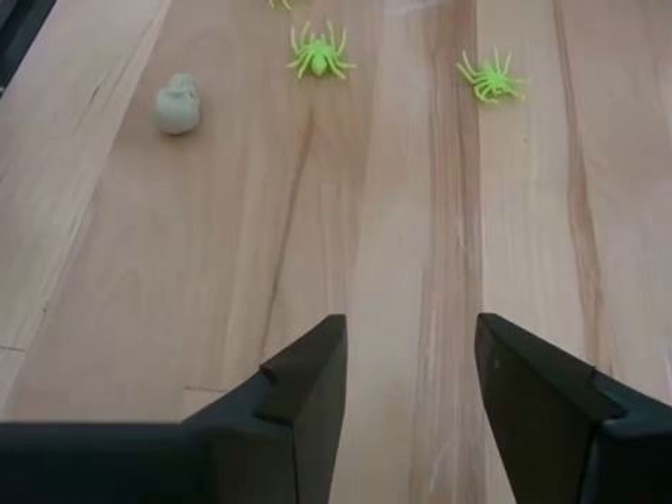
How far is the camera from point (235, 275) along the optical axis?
0.523 ft

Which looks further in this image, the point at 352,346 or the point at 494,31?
the point at 494,31

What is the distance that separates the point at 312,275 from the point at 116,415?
74 millimetres

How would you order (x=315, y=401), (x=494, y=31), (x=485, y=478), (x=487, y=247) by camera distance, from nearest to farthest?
1. (x=315, y=401)
2. (x=485, y=478)
3. (x=487, y=247)
4. (x=494, y=31)

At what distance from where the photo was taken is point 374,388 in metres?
0.150

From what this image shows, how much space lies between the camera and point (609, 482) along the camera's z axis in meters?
0.054

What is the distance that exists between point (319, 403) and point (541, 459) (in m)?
0.037

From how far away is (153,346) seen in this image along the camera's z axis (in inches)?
5.79

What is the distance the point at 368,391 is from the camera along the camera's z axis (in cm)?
15.0

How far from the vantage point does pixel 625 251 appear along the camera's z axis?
18.0 cm

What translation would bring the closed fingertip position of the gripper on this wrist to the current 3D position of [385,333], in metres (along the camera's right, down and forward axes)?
(0.001, 0.009, 0.049)

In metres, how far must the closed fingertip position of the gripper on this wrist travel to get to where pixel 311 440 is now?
0.045

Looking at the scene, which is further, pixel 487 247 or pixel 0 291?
pixel 487 247

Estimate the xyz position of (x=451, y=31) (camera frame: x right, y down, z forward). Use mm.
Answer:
(56, -107, 218)

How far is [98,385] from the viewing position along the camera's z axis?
0.140 meters

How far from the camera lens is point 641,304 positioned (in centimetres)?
17.2

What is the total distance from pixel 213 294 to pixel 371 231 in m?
0.061

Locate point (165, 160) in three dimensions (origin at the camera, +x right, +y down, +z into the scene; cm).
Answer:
(-6.3, -3.4, 17.3)

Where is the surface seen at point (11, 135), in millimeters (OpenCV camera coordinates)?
(-117, -42, 171)

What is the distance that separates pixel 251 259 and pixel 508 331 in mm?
97

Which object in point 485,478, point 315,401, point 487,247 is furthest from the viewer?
point 487,247

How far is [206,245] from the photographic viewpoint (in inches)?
6.38

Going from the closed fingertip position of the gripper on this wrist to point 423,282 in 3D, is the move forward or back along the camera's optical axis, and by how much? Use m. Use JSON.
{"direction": "forward", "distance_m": 0.058}

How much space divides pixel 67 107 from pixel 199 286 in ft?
0.295

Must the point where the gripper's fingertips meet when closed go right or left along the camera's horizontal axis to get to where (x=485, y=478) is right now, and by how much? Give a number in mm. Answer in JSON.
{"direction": "right", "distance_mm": 31}

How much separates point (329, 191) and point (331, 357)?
0.102 m
